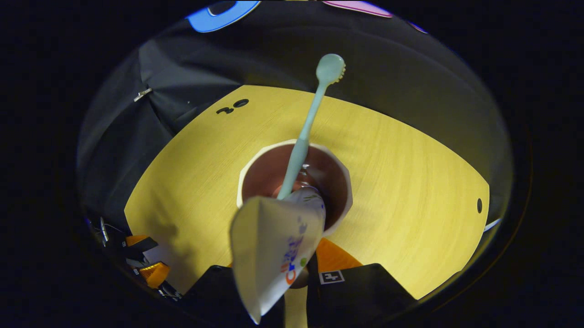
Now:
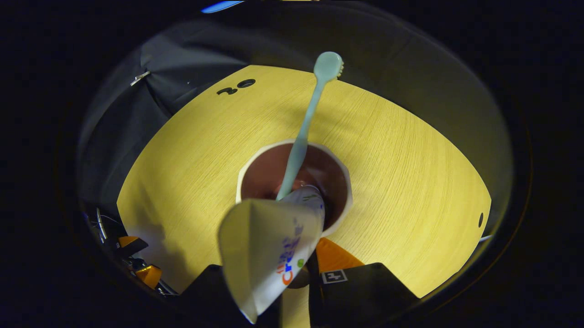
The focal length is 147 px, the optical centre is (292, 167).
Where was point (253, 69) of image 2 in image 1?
[247, 89]
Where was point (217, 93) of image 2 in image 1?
[216, 112]
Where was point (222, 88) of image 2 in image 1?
[221, 108]
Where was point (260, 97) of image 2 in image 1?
[255, 114]
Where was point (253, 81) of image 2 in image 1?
[248, 100]
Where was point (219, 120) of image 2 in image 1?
[220, 136]
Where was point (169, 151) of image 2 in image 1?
[176, 163]
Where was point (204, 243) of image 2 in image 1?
[209, 237]
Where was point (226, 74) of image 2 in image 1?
[223, 94]
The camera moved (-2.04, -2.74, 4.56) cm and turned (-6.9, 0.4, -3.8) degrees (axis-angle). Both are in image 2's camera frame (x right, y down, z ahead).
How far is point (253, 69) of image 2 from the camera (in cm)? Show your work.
Match in image 1: (247, 89)
Lens distortion: too large to triangulate
Depth ≈ 39.2 cm
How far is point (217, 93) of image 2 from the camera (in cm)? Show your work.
Match in image 1: (216, 112)
Lens distortion: too large to triangulate
Depth ≈ 34.1 cm
